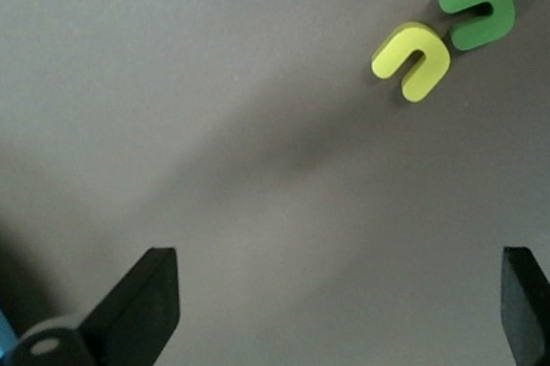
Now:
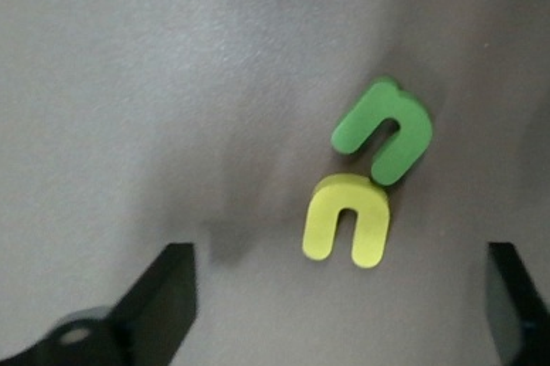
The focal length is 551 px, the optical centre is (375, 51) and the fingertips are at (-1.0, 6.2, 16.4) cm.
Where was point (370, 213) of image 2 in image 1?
[434, 64]
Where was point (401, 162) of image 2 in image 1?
[477, 38]
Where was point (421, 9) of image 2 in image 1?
out of view
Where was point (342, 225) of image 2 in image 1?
[408, 62]
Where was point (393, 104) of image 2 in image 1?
out of view
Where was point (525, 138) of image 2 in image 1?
out of view
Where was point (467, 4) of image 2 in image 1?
out of view
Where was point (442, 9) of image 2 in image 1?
out of view
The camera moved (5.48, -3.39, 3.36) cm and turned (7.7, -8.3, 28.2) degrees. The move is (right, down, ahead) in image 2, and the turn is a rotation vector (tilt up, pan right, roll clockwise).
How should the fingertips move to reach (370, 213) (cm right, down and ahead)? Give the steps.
Same point in image 1: (434, 64)
Lens distortion: small
With the camera's turn undone = (434, 64) rotated by (-7.7, 8.3, -28.2) degrees = (532, 87)
Shift in x = 532 - 370 = 162 px
Pixels from centre = 532 - 375 = 157 px
Depth = (focal length * move right - pixels from centre * move ahead) / shift = (551 * 5.48 - 157 * 3.36) / 162 = (3019.48 - 527.52) / 162 = 2491.96 / 162 = 15.4 cm
Right of the camera = (x - centre x) * depth / focal length = (370 - 375) * 15.4 / 551 = -0.1 cm
Down from the camera = (y - centre y) * depth / focal length = (213 - 51) * 15.4 / 551 = 4.5 cm
Offset = (right, down, depth) - fingertips = (-0.1, 4.5, 15.4) - (-1.0, 6.2, 16.4) = (0.9, -1.7, -1.0) cm
Would closing now pinch that exact spot? maybe
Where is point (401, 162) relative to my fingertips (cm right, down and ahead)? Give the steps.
Same point in image 1: (477, 38)
Lens distortion: small
With the camera's turn undone = (477, 38) rotated by (-7.7, 8.3, -28.2) degrees = (558, 42)
Shift in x = 558 - 401 = 157 px
Pixels from centre = 558 - 375 = 183 px
Depth = (focal length * move right - pixels from centre * move ahead) / shift = (551 * 5.48 - 183 * 3.36) / 157 = (3019.48 - 614.88) / 157 = 2404.6 / 157 = 15.3 cm
Right of the camera = (x - centre x) * depth / focal length = (401 - 375) * 15.3 / 551 = 0.7 cm
Down from the camera = (y - centre y) * depth / focal length = (162 - 51) * 15.3 / 551 = 3.1 cm
Offset = (right, down, depth) - fingertips = (0.7, 3.1, 15.3) - (-1.0, 6.2, 16.4) = (1.7, -3.1, -1.1) cm
Would closing now pinch that exact spot? no
